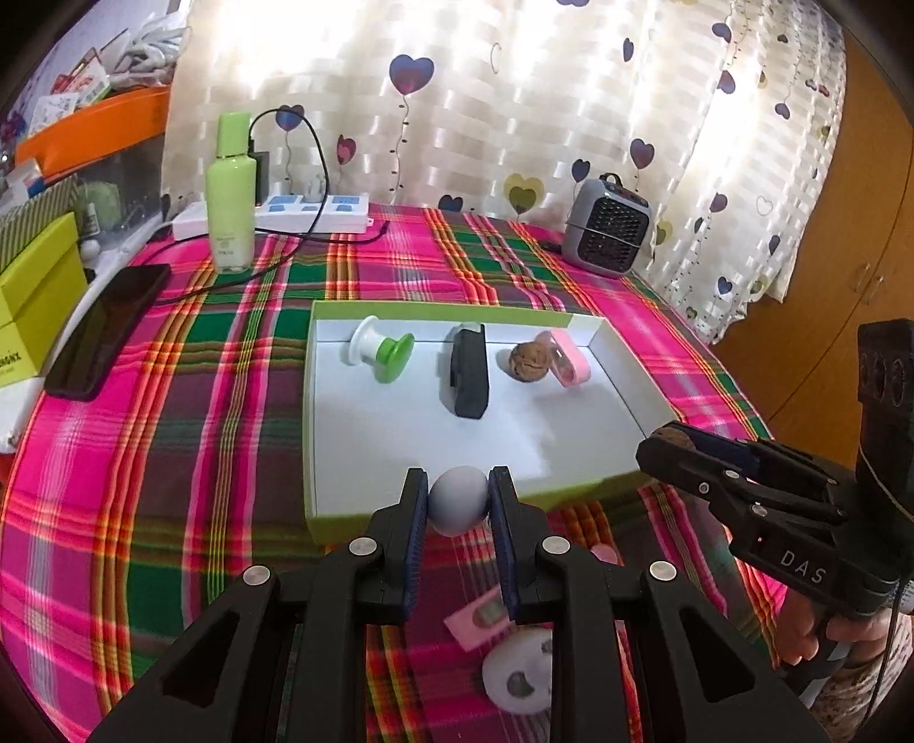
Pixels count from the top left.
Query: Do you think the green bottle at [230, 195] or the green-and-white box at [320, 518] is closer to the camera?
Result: green-and-white box
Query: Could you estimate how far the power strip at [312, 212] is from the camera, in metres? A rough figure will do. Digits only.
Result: 0.34
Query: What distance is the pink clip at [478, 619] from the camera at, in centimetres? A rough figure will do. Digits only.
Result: 12
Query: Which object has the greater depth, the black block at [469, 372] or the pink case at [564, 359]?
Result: pink case
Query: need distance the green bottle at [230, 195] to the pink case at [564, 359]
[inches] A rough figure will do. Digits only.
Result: 12
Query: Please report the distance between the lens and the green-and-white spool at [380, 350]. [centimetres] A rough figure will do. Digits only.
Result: 21
